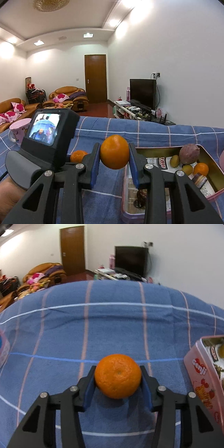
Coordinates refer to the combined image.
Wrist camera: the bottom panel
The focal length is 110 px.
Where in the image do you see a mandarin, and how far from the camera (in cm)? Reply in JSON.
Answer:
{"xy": [118, 376], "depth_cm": 8.6}

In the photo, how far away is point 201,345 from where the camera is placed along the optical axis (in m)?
0.097

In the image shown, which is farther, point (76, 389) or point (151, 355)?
point (151, 355)

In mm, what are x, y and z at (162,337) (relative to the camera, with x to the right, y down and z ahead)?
(81, 2, 155)

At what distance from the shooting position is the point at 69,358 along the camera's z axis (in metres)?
0.140

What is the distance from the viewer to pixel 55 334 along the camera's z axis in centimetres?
16.0

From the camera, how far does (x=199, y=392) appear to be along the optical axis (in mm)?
85

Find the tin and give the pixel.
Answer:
[205,379]

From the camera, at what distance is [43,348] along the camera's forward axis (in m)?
0.147

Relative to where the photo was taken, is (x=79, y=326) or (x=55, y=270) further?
(x=55, y=270)

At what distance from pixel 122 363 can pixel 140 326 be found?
0.267ft

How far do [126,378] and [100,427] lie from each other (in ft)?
0.220

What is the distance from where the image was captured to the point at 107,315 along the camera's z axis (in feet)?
0.524

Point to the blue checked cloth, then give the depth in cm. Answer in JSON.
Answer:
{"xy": [114, 327], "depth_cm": 15.9}

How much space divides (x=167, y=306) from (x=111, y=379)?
14.6cm

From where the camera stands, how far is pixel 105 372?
90 mm

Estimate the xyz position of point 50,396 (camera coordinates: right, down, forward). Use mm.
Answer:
(-51, 48, 64)

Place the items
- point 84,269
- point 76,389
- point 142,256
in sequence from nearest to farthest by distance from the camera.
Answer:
point 76,389 → point 142,256 → point 84,269

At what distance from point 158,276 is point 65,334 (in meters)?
1.405

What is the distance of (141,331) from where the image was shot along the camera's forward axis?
0.157m
